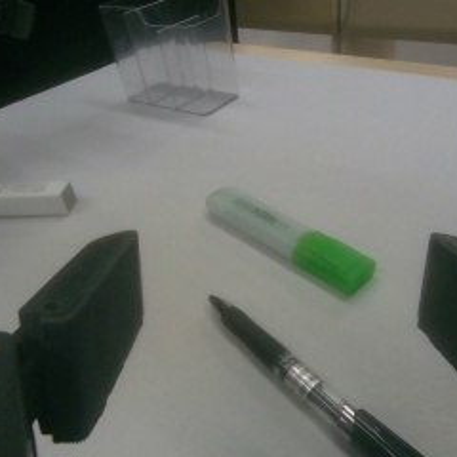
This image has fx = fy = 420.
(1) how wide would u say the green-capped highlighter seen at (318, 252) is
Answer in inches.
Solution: I'd say 0.8 in.
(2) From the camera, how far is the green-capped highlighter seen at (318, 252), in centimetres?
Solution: Close to 22.5 cm.
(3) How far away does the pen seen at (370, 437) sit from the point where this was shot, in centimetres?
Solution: 15.1 cm.
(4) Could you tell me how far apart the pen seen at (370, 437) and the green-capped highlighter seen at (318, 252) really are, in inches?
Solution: The distance is about 3.9 in.
